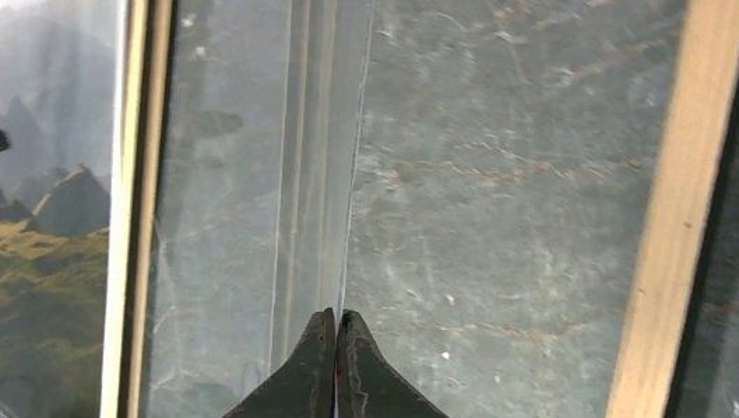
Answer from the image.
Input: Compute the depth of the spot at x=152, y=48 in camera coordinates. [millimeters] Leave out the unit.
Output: 388
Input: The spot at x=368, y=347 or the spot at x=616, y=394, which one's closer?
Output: spot at x=368, y=347
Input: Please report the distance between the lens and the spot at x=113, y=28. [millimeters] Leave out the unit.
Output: 435
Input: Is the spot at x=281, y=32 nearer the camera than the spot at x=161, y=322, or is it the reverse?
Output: spot at x=281, y=32
